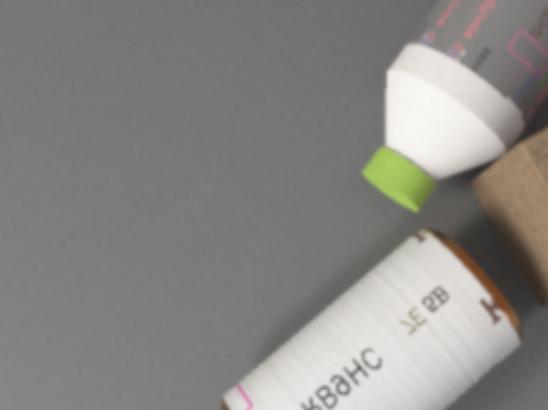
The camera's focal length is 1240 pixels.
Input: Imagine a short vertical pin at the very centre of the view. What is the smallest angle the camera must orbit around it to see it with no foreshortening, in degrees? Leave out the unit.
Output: 84
